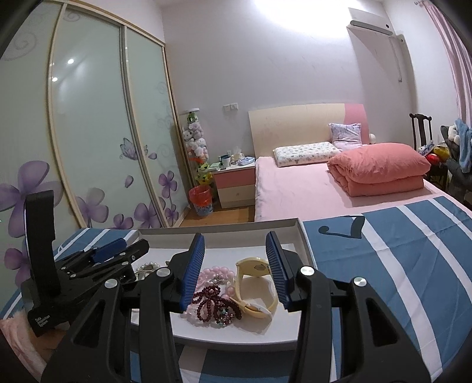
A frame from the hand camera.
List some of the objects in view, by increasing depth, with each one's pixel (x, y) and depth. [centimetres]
dark red bead bracelet: [224, 310], 17.4 cm
cream wristwatch: [255, 267], 21.7 cm
pearl bracelet: [141, 272], 25.7 cm
white tray: [226, 245], 31.1 cm
white patterned pillow: [316, 153], 159.8 cm
white patterned pillow: [345, 137], 172.6 cm
red trash bin: [200, 196], 195.8 cm
white nightstand: [235, 184], 197.0 cm

